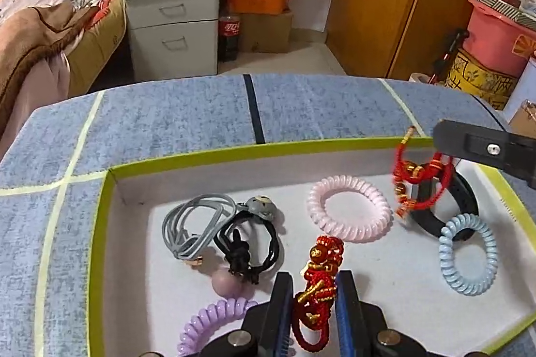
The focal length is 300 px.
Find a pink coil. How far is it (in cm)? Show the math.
Position in the image: (374, 230)
Edges: (309, 192), (389, 224)
Apparent size = sqrt((389 - 309)^2 + (224 - 192)^2) = 86 px
Actual size: about 5.5 cm
Distance = focal length * actual size / apparent size = 300 * 5.5 / 86 = 19.2 cm
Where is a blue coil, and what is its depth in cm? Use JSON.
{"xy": [466, 221], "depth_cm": 17.6}
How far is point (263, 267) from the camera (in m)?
0.15
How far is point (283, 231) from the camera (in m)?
0.18
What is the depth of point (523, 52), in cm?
72.7
